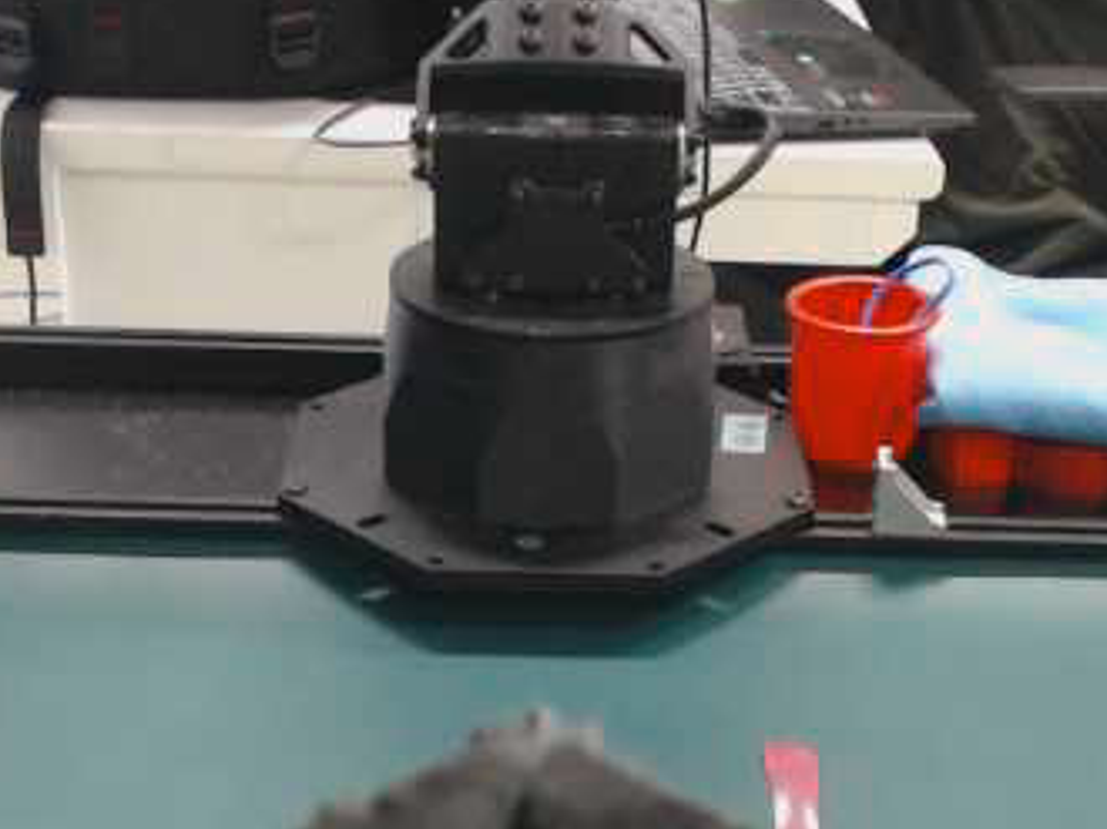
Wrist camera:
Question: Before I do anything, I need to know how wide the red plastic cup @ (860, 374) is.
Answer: That'd be about 0.054 m.

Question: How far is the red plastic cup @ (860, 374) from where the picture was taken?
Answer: Maybe 0.843 m.

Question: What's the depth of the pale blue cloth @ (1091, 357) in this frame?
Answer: It's 0.849 m away.

